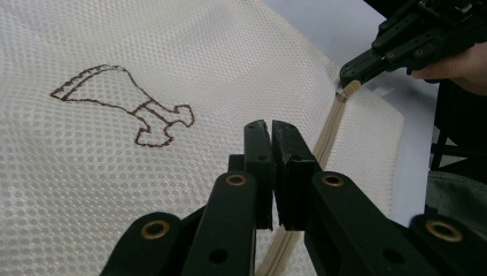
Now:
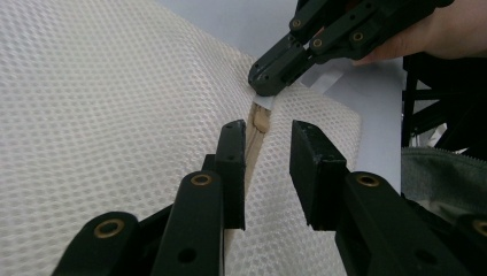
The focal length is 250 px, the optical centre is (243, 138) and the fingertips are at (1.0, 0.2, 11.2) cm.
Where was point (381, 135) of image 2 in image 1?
[416, 144]
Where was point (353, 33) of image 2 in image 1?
[416, 50]
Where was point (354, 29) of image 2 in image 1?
[417, 48]
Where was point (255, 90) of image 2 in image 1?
[339, 83]
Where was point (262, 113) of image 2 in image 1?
[342, 100]
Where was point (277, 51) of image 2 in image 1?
[362, 58]
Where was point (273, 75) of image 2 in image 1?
[358, 72]
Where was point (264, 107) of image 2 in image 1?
[343, 96]
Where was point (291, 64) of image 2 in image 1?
[370, 67]
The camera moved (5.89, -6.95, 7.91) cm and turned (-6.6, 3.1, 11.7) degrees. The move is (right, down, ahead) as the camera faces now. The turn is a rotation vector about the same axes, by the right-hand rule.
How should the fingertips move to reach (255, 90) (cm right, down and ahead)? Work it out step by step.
In image 1: (339, 83)
Lens distortion: small
Corrected for the turn = (339, 83) rotated by (6.6, -3.1, -11.7) degrees = (311, 36)
Disparity in x = 311 - 255 = 56 px
Pixels from centre = 311 - 243 = 68 px
Depth = (focal length × move right - pixels from centre × move ahead) / disparity = (250 × 5.89 - 68 × 7.91) / 56 = (1472.5 - 537.88) / 56 = 934.62 / 56 = 16.7 cm
Right of the camera = (x - centre x) × depth / focal length = (255 - 243) × 16.7 / 250 = 0.8 cm
Down from the camera = (y - centre y) × depth / focal length = (90 - 138) × 16.7 / 250 = -3.2 cm
Offset = (right, down, depth) - fingertips = (0.8, -3.2, 16.7) - (1.0, 0.2, 11.2) = (-0.2, -3.4, 5.5) cm
Between the fingers? no
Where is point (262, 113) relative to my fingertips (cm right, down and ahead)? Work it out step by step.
In image 1: (342, 100)
Lens distortion: small
Corrected for the turn = (342, 100) rotated by (6.6, -3.1, -11.7) degrees = (317, 53)
Disparity in y = 53 - 113 = -60 px
Pixels from centre = 53 - 138 = -85 px
Depth = (focal length × move down - pixels from centre × move ahead) / disparity = (250 × (-6.95) - (-85) × 7.91) / (-60) = (-1737.5 - (-672.35)) / (-60) = -1065.15 / (-60) = 17.8 cm
Right of the camera = (x - centre x) × depth / focal length = (262 - 243) × 17.8 / 250 = 1.4 cm
Down from the camera = (y - centre y) × depth / focal length = (113 - 138) × 17.8 / 250 = -1.8 cm
Offset = (right, down, depth) - fingertips = (1.4, -1.8, 17.8) - (1.0, 0.2, 11.2) = (0.4, -2.0, 6.6) cm
Between the fingers? no
